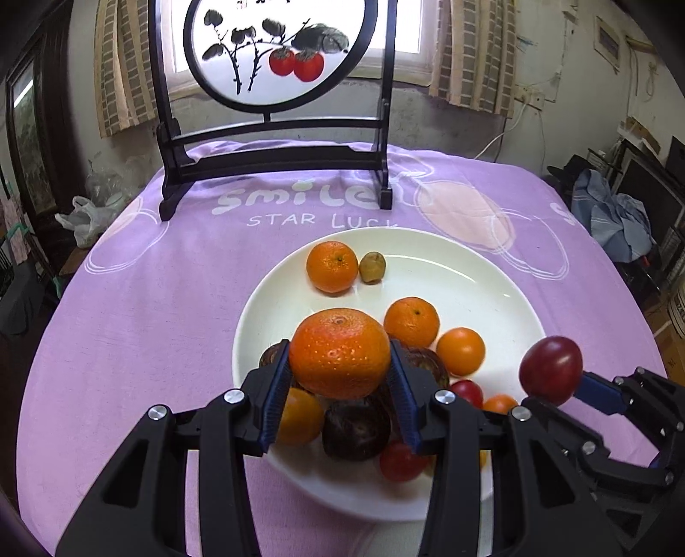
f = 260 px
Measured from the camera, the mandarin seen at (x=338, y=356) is 9.5 centimetres away.
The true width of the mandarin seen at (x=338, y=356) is 4.1 centimetres.
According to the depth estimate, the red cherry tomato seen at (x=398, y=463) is 12.3 centimetres from the camera.
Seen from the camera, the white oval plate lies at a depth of 23.9 centimetres.
